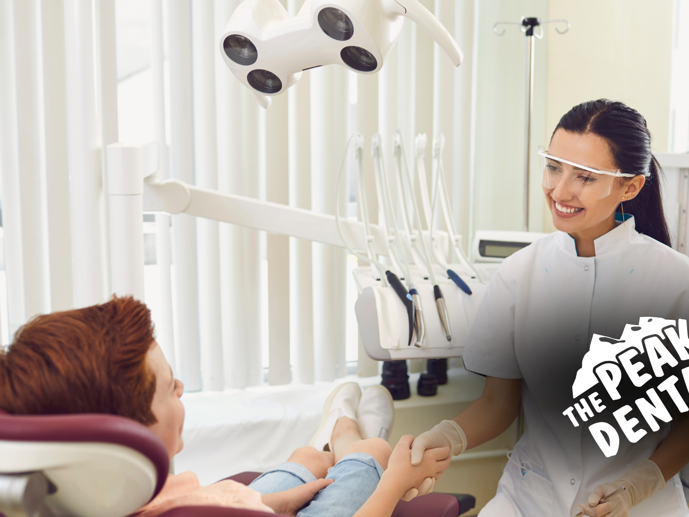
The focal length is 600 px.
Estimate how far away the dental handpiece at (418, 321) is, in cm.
129.5
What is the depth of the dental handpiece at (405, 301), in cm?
135.0
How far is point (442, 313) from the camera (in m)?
1.325
